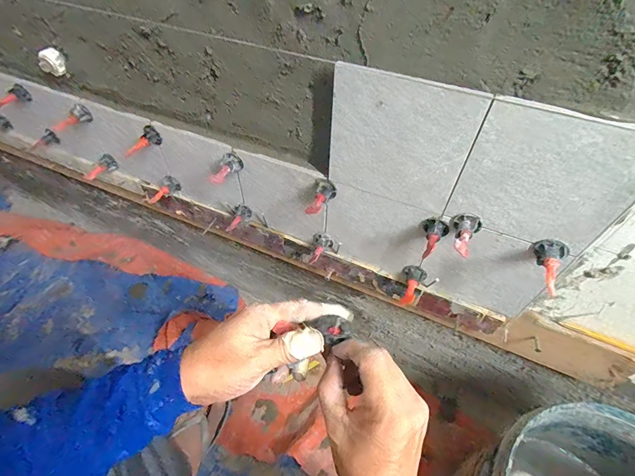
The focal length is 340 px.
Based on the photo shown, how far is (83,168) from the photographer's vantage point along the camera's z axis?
0.733m

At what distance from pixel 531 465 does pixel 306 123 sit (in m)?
0.712

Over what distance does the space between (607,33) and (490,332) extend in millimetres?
403

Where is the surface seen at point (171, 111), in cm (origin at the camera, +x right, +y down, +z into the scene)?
(-22.2, -19.3, 51.3)

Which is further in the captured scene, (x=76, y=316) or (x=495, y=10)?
(x=76, y=316)

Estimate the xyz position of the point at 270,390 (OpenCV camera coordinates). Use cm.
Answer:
(-11.1, 35.6, 78.9)

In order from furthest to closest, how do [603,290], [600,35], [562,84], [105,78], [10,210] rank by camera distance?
[10,210], [105,78], [603,290], [562,84], [600,35]

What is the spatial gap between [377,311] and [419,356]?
0.172 m

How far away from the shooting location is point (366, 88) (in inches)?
13.14

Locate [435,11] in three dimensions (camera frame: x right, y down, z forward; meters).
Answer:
(0.099, -0.189, 0.282)

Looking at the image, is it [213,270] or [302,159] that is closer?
[302,159]

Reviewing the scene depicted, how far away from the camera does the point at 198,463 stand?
680 millimetres

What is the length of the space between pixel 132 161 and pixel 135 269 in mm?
480

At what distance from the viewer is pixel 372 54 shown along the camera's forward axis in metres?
0.324

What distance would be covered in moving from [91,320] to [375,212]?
84.2 cm

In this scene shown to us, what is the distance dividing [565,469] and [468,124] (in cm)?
63.9

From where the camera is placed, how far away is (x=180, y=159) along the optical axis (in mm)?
568

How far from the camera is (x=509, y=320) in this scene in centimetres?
49.4

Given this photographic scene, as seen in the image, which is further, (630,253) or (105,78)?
(105,78)

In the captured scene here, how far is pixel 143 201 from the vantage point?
70.4 cm

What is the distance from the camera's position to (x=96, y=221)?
1007 millimetres

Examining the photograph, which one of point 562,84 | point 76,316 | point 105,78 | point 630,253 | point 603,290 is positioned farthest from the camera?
point 76,316

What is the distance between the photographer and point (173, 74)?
453 millimetres
